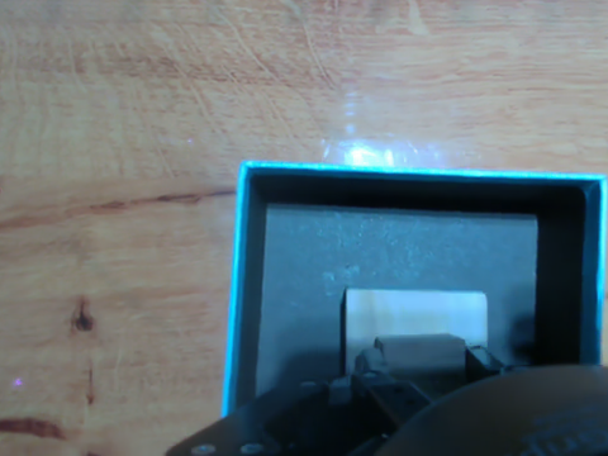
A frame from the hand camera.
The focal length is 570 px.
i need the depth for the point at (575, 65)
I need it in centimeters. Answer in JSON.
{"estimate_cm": 30.1}

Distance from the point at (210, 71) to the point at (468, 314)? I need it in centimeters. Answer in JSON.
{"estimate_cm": 18.8}

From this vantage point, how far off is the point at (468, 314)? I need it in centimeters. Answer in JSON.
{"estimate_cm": 23.0}

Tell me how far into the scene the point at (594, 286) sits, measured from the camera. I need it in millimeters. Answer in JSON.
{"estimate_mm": 221}

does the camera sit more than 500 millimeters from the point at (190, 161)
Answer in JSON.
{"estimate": false}

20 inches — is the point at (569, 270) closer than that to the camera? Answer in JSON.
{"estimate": true}

